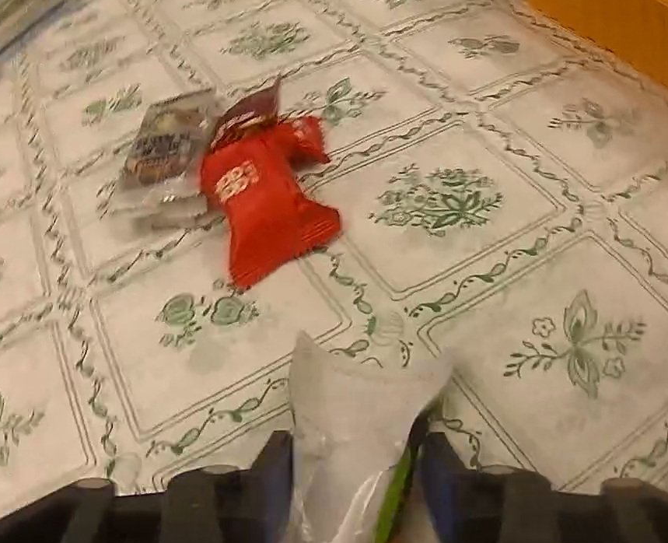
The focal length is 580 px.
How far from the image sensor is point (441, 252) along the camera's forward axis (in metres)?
0.218

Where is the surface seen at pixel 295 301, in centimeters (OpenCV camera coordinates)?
(-1.4, 1.1, 21.2)

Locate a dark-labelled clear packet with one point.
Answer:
(163,149)

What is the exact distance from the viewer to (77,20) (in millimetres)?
420

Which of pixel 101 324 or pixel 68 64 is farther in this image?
pixel 68 64

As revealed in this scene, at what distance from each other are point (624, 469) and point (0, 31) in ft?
1.628

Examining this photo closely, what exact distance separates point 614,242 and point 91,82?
0.317 m

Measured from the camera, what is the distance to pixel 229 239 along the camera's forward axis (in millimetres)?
236

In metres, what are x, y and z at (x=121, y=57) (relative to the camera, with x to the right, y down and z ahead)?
(-0.143, -0.145, 0.355)

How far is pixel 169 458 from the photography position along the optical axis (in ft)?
0.583

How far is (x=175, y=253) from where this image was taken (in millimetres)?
236

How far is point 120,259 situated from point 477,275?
0.147m

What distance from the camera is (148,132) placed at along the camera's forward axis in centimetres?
26.2

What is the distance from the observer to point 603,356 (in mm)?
180

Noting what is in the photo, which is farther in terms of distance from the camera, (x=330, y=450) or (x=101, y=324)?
(x=101, y=324)

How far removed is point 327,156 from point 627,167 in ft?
0.445

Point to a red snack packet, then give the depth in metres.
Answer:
(267,194), 0.214 metres

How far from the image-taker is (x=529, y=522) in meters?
0.079

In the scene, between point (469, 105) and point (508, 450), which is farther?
point (469, 105)
